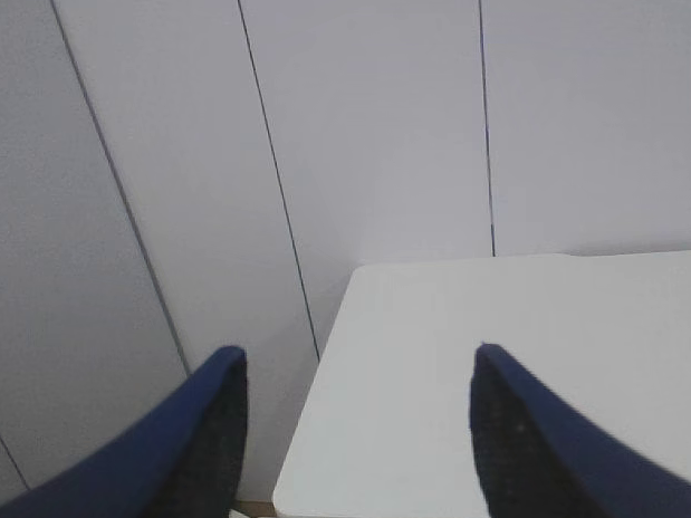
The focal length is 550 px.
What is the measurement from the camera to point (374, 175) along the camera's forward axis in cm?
102.6

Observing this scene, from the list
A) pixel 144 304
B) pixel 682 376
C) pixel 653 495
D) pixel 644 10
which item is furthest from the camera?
pixel 144 304

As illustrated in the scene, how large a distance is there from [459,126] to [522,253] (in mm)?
278

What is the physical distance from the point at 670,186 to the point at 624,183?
0.073m

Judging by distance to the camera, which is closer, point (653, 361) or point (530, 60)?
point (653, 361)

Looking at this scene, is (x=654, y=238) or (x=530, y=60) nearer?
(x=530, y=60)

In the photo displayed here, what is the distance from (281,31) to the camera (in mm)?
930

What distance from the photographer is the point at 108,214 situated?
1113mm

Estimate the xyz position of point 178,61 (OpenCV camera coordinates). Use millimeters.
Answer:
(-304, -358, 994)

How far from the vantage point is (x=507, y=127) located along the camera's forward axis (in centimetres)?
93.8

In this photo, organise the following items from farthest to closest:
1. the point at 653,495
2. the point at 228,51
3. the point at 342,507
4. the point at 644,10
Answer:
1. the point at 228,51
2. the point at 644,10
3. the point at 342,507
4. the point at 653,495

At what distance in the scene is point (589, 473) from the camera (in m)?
0.073

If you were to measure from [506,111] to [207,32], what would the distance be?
53.7 centimetres

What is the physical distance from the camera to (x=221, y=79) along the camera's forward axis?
99.4 cm

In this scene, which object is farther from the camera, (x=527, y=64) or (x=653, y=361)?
(x=527, y=64)

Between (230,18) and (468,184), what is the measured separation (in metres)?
0.510

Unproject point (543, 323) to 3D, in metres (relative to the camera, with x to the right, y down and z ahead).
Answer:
(0.301, 0.098, 0.844)

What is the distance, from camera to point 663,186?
940 mm

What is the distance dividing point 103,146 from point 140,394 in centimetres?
52.6

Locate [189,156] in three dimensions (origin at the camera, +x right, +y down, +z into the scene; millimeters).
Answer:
(-308, -201, 1079)

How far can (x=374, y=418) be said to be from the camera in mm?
717

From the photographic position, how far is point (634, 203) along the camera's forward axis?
96.4 cm

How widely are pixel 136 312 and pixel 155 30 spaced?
571mm
